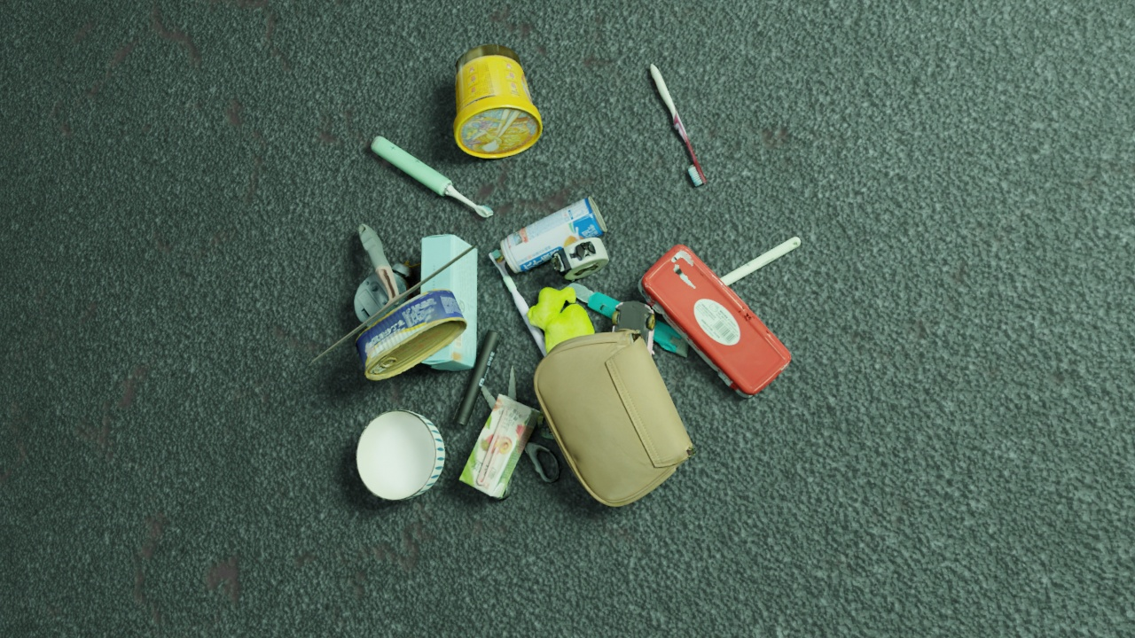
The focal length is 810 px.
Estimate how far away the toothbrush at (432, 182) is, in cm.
116.2
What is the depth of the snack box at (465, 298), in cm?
109.0
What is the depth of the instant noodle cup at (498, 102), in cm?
110.8
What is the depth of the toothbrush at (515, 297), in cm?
108.7
